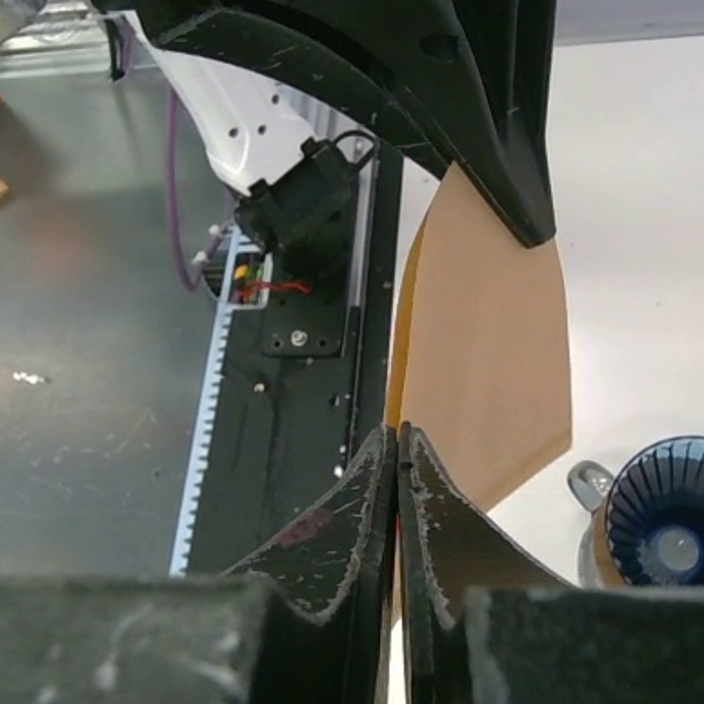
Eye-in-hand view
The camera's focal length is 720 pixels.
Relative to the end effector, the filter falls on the right.
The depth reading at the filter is 413 millimetres.
